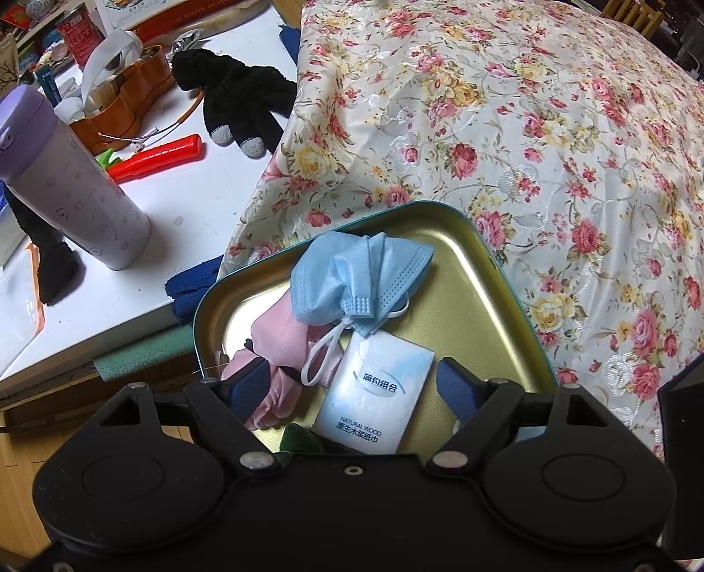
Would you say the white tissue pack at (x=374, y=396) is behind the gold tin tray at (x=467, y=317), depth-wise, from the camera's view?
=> No.
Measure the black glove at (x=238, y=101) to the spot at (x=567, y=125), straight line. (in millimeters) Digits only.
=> 300
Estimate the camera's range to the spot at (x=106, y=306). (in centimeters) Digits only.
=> 23.0
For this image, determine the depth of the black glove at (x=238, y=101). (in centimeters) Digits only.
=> 27.7
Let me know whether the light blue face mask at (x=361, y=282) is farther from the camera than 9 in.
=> No.
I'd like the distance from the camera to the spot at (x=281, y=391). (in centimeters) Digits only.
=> 17.0
